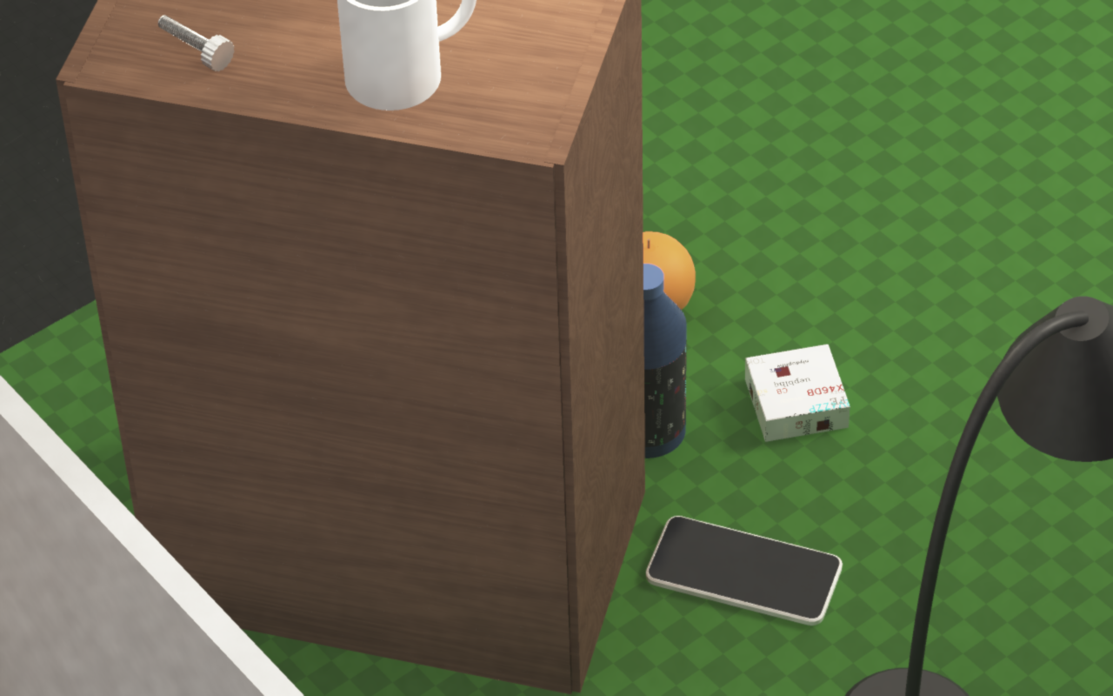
Question: Which is farther away in this picture, the bolt at pixel (209,49) or the phone at pixel (744,570)?
Answer: The phone

Question: How far does the box at pixel (796,392) lie from the point of view of this shot?
Answer: 2.94 m

Question: depth of point (396,558)
Answer: 2.69 m

Question: Report the depth value at point (507,237).
Answer: 2.39 m

Question: Depth to point (648,210), please.
Answer: 3.14 m

Question: Do you think point (1016,383) or point (75,25) is closer to the camera?
Answer: Point (1016,383)

Question: Camera-to-point (349,181) range?
Answer: 2.39 m

Question: What's the distance to point (204,282) from the camera position?
Answer: 2.51 m

